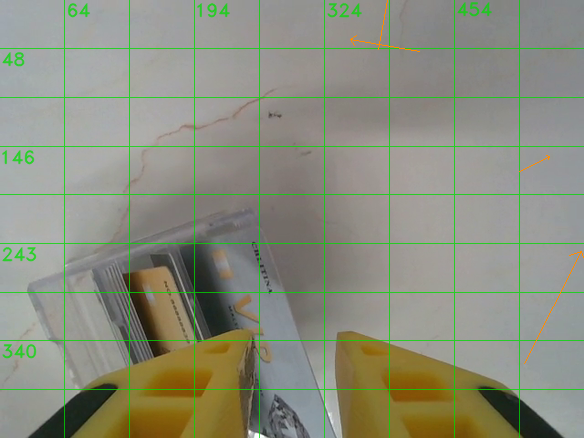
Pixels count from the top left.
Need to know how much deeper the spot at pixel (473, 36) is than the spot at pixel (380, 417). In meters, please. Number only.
0.111
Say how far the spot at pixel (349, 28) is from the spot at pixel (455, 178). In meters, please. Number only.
0.088
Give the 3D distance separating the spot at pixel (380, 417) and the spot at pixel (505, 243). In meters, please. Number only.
0.152
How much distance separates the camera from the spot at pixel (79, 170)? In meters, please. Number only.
0.181
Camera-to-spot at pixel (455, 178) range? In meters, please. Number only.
0.173
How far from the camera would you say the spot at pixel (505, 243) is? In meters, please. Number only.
0.175
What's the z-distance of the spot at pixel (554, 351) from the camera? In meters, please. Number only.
0.179
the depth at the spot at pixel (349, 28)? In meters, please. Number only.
0.169
